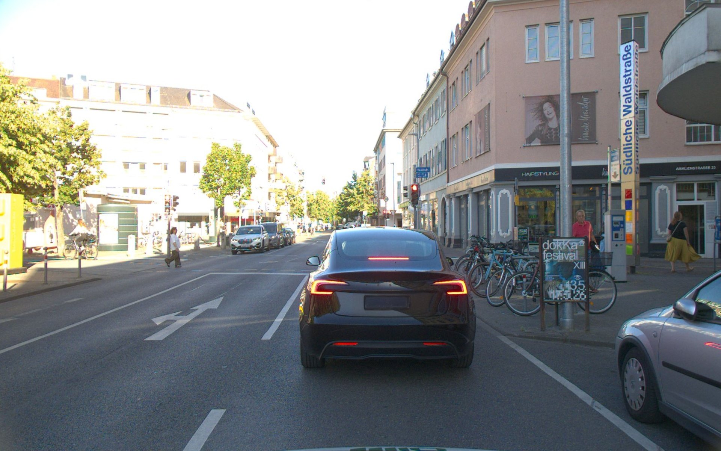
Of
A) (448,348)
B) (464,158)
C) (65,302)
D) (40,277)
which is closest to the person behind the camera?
(448,348)

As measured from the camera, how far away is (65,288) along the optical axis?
54.1 ft

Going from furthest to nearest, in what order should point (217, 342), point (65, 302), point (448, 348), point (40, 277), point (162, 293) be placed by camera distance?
point (40, 277) > point (162, 293) > point (65, 302) > point (217, 342) > point (448, 348)

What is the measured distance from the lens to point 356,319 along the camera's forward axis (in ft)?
18.5

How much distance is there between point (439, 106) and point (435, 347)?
127 feet

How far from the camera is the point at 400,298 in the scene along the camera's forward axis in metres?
5.72

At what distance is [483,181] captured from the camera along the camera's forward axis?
2960 cm

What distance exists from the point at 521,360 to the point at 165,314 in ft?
21.3

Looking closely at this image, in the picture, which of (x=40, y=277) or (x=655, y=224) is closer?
(x=40, y=277)

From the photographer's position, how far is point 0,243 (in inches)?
752

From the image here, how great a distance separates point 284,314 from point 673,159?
819 inches

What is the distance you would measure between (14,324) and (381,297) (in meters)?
7.42

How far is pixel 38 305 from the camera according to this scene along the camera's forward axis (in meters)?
12.7

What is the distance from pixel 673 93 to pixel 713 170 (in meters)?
15.8

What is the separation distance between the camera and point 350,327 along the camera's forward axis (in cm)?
564

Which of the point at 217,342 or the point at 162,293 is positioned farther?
the point at 162,293

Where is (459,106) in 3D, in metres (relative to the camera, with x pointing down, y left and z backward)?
(-6.49, -5.49, -35.81)

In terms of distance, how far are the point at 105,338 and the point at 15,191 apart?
1655 centimetres

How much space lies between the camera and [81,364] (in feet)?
21.9

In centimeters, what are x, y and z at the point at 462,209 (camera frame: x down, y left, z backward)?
(-74, -592, -3739)

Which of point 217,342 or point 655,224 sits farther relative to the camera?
point 655,224

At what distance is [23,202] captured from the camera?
1974 cm

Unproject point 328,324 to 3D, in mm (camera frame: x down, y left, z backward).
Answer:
(930, 359, -5747)
